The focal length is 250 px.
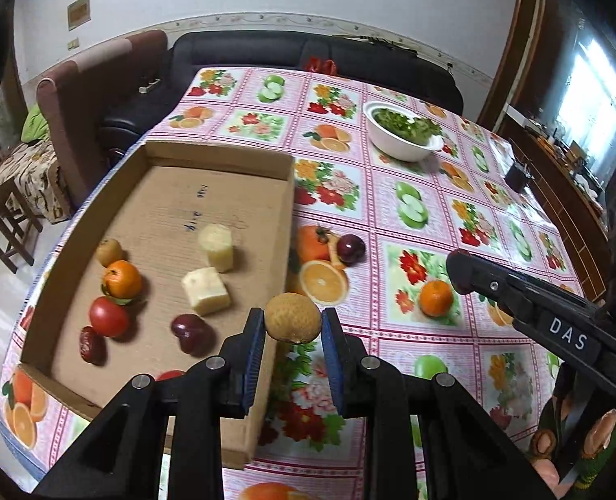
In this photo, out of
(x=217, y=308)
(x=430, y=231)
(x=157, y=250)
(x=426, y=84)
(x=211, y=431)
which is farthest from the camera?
(x=426, y=84)

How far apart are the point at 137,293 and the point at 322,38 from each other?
156.7 cm

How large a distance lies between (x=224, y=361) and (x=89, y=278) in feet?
0.678

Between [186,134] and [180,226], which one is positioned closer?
[180,226]

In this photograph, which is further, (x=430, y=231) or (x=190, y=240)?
(x=430, y=231)

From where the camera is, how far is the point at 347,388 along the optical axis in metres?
0.072

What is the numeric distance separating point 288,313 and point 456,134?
0.599 meters

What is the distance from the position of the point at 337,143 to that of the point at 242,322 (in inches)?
12.41

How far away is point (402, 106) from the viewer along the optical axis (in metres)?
0.459

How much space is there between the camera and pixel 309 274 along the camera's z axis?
0.232 m

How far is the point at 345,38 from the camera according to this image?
109.7 centimetres

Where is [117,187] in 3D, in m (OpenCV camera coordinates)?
(-0.219, -0.074, 0.224)

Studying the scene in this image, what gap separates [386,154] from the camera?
15.22 inches

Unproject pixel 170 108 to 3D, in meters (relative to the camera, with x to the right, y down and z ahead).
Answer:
(-0.732, -0.778, 1.056)

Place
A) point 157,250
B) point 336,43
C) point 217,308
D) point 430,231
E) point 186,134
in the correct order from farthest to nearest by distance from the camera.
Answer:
1. point 336,43
2. point 186,134
3. point 430,231
4. point 157,250
5. point 217,308

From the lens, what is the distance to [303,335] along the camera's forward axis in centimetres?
11.3

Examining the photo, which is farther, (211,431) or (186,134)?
(186,134)

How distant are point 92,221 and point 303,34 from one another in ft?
4.998

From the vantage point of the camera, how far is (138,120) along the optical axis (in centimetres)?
87.4

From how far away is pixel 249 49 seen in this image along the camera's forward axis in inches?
41.49

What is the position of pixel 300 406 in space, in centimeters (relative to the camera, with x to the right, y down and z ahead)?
(-0.4, 11.6, 16.0)

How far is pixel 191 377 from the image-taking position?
69mm

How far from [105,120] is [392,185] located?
1.353 metres
